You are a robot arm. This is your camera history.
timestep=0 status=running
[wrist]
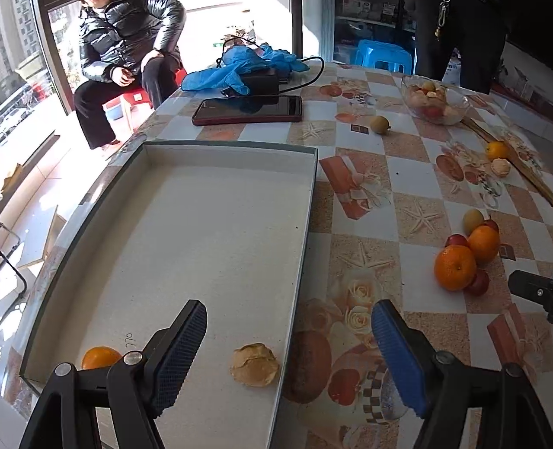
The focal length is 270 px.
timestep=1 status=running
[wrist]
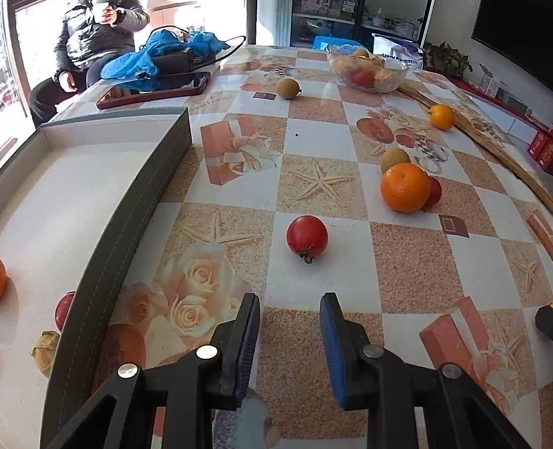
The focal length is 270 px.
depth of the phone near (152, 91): 0.300m
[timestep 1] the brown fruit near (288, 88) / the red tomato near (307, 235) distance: 0.213m
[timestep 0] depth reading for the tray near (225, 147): 0.273m
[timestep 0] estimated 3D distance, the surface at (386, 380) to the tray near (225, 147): 0.261m
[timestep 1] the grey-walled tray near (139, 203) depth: 0.147m
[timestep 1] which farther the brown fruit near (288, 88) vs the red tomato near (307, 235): The brown fruit
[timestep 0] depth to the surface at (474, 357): 0.150m
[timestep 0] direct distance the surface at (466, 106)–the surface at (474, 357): 0.378m
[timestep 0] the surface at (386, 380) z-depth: 0.151m
